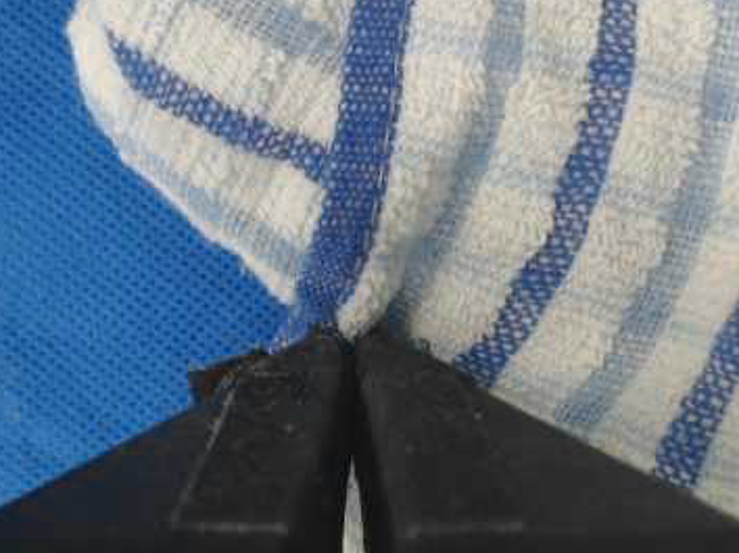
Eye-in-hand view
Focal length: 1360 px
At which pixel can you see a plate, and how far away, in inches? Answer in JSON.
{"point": null, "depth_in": null}
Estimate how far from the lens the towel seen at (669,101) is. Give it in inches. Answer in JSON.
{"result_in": 6.4}
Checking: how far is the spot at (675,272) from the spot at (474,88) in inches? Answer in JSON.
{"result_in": 1.3}
